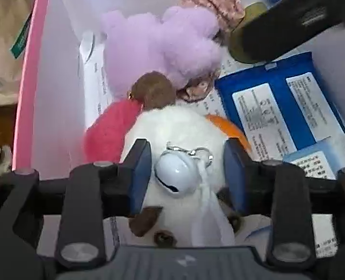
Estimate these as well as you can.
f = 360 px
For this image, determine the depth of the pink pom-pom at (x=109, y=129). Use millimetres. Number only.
231

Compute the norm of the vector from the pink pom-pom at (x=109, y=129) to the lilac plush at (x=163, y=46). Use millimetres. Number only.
68

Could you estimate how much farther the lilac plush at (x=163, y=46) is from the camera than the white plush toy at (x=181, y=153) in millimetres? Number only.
96

